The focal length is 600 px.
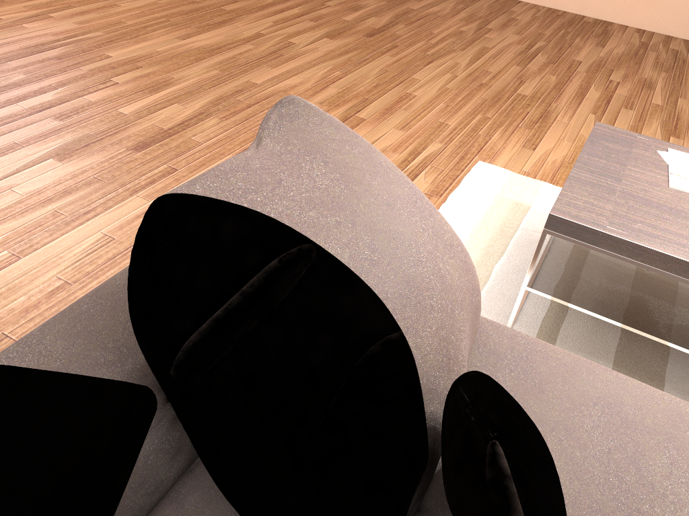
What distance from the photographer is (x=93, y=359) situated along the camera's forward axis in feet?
2.92

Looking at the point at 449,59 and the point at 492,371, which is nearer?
the point at 492,371

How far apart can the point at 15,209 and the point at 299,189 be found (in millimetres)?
1960

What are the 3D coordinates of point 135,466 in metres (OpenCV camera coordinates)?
(-0.30, 0.30, 0.87)

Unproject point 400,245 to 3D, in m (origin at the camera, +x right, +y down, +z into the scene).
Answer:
(0.09, -0.02, 0.97)

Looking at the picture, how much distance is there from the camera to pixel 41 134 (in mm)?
2956

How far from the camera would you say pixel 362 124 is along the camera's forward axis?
3.47 m

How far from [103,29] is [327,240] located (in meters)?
4.12

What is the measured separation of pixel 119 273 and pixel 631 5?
6.44 metres

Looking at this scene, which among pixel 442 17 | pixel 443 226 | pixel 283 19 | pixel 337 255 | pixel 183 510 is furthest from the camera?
pixel 442 17

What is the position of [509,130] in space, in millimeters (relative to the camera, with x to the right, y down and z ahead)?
(1002, -776, 3633)

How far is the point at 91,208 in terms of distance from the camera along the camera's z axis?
8.21ft

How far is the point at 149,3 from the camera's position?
4891 millimetres

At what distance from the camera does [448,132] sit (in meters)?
3.52

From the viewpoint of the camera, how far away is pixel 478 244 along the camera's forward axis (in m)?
2.60

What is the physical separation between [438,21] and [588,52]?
4.39ft

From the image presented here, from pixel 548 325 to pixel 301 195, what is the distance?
1569 mm

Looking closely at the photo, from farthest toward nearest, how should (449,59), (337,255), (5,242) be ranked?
(449,59), (5,242), (337,255)

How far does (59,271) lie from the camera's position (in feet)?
7.12

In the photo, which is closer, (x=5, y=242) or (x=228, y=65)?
(x=5, y=242)

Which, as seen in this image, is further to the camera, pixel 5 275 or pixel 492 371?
pixel 5 275

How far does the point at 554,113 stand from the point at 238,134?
2119mm

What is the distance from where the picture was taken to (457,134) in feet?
11.5
